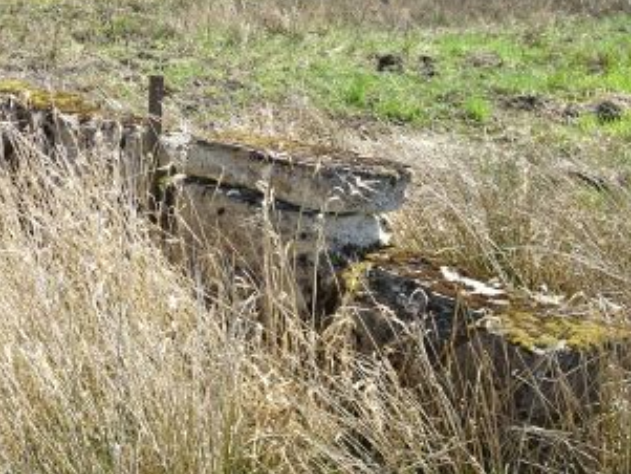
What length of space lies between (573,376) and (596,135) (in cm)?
463

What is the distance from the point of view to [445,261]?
12.2ft

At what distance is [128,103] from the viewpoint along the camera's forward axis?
7.80 metres

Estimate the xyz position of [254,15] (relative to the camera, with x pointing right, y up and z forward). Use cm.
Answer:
(-78, 285, 1254)

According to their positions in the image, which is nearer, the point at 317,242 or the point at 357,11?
the point at 317,242

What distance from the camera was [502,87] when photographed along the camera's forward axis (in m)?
9.12

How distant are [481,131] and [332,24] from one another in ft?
18.4

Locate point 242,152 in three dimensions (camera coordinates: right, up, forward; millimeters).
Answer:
(-283, 326, 3767)

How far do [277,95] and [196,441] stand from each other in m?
6.10

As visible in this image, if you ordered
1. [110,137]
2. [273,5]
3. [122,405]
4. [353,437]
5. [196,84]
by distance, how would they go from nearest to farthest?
[122,405]
[353,437]
[110,137]
[196,84]
[273,5]

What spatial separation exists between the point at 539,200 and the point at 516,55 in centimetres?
688

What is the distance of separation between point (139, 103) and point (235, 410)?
5.47 metres

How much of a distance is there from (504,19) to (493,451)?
37.4 feet

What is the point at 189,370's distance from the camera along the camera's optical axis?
2.88 meters

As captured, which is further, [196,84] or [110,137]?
[196,84]

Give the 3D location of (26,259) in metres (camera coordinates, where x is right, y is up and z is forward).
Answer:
(-0.85, -0.07, 2.85)

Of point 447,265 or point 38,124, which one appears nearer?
point 447,265

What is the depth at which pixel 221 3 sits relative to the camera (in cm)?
1279

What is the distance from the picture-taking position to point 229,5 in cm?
1260

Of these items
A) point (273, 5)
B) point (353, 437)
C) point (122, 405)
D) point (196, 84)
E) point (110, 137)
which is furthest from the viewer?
point (273, 5)

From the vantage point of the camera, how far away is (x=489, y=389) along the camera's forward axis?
3071mm

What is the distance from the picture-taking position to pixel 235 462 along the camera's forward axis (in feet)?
9.18

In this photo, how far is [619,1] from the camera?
14828 millimetres
